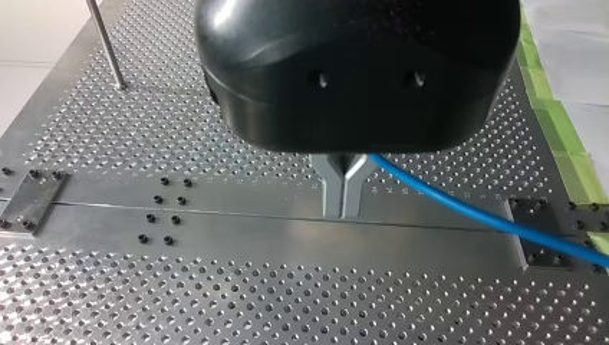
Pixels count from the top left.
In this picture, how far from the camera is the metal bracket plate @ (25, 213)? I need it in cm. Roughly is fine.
53 cm
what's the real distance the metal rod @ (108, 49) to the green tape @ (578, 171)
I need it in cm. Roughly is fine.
69 cm
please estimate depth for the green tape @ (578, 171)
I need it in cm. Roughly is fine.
60 cm
